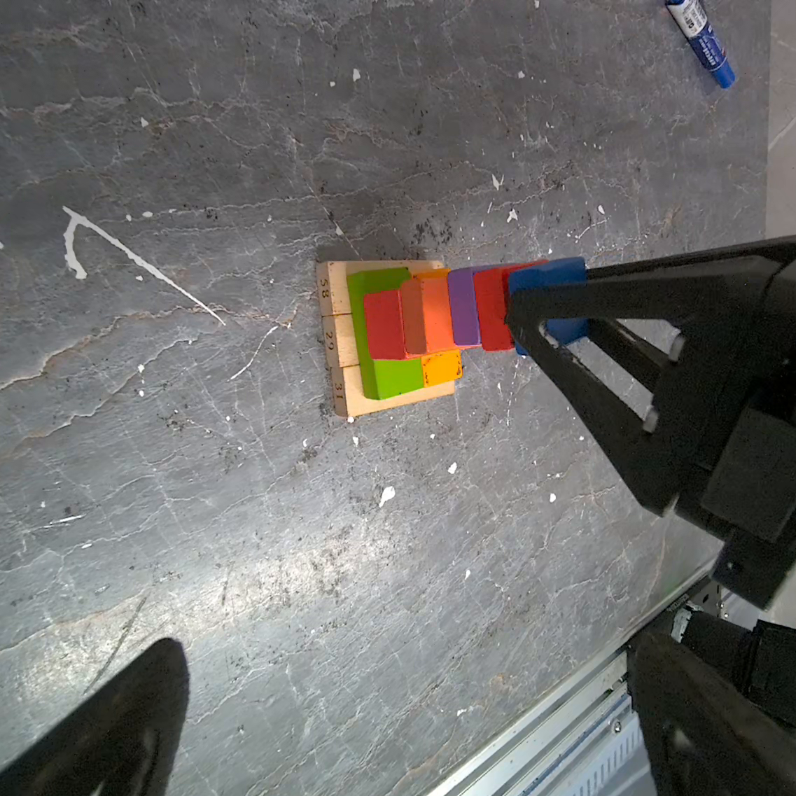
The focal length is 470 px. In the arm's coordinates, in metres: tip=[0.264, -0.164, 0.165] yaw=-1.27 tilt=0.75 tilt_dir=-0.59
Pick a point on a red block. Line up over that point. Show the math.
Red block: at (379, 302)
Going straight down, the gripper lands at: (211, 508)
Error right in the picture ≈ 0.062 m
Error up in the picture ≈ 0.089 m
Picture right, in the arm's axes = (cos(yaw), sin(yaw)) = (cos(-1.27), sin(-1.27)) = (0.296, -0.955)
Picture up, in the arm's axes = (-sin(yaw), cos(yaw)) = (0.955, 0.296)
Move = error right × picture right + error up × picture up = 0.062 × (0.296, -0.955) + 0.089 × (0.955, 0.296) = (0.103, -0.033) m
New position = tip + move = (0.264, -0.164) + (0.103, -0.033) = (0.367, -0.197) m
Length of the move = √(0.103² + (-0.033)²) = 0.108 m
Already lined up (within 0.02 m)? 0.108 ≥ 0.02, so no
